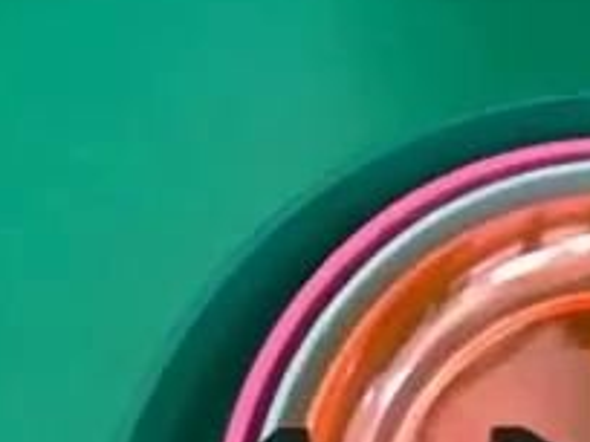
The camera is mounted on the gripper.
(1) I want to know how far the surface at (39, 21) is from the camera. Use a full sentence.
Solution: From the viewpoint of this photo, the surface at (39, 21) is 28.0 centimetres away.
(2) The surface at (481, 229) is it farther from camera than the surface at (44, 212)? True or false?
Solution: false
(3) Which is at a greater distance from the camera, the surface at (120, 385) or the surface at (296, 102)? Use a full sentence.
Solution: Measured from the camera, the farther of the surface at (120, 385) and the surface at (296, 102) is the surface at (296, 102).
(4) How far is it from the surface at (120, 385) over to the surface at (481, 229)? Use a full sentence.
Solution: Measured in 3D, the distance from the surface at (120, 385) to the surface at (481, 229) is 9.8 centimetres.
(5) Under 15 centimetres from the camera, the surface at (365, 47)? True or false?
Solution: false
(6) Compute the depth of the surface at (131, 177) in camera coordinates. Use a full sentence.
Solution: The distance from the camera to the surface at (131, 177) is 25.7 centimetres.
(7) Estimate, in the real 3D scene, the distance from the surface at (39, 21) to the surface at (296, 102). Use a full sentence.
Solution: From the surface at (39, 21) to the surface at (296, 102) it is 7.9 centimetres.
